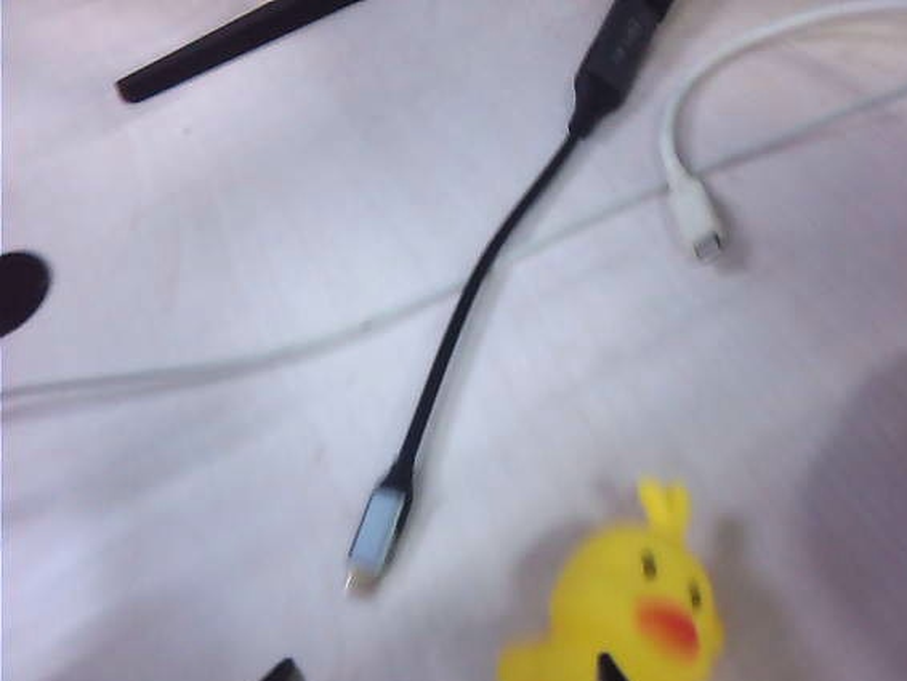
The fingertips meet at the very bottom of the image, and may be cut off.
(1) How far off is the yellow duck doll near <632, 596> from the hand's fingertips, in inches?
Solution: 2.4 in
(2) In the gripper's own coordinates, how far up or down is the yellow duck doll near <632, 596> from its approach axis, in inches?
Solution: down: 1.3 in
